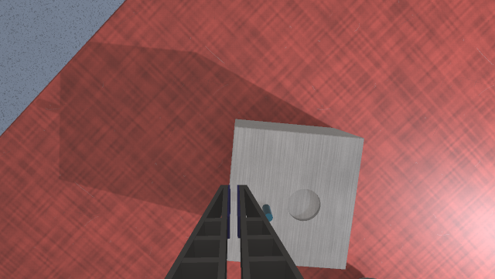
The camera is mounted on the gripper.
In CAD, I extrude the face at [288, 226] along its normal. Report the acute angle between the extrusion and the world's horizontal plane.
90 deg
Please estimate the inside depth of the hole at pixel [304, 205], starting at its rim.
0.4 cm
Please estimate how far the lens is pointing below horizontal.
82 deg
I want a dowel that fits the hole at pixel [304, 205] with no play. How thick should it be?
2.4 cm
